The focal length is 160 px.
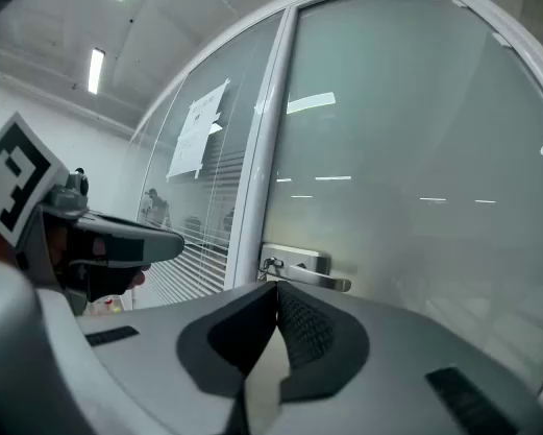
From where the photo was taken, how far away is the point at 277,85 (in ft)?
1.337

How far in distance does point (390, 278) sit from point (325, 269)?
132mm

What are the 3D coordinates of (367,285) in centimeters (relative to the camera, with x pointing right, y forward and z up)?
(19.0, 27.4, -13.9)

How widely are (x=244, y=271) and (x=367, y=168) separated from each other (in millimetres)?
375

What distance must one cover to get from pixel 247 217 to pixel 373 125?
37.9 centimetres

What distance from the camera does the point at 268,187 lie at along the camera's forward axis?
409 millimetres

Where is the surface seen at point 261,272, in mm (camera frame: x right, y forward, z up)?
(-26, 386, -140)

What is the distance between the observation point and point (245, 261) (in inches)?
15.07

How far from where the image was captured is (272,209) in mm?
404

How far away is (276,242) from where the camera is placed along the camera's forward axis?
15.20 inches

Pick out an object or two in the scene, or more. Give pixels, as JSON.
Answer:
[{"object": "handle", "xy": [300, 271]}]

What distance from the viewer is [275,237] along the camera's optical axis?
0.391 metres

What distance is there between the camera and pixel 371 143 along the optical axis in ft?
0.953

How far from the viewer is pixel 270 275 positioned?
1.211ft
